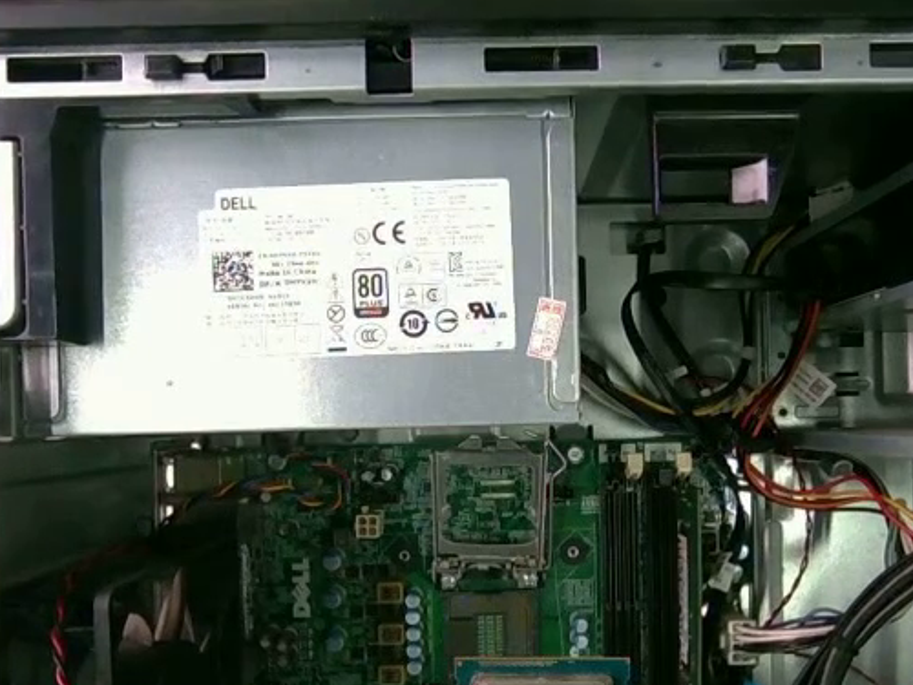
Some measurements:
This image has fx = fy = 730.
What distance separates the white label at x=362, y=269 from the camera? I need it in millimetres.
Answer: 179 millimetres
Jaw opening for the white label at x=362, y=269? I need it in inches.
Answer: 1.7 inches
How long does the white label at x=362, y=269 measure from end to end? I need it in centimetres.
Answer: 7.8 centimetres
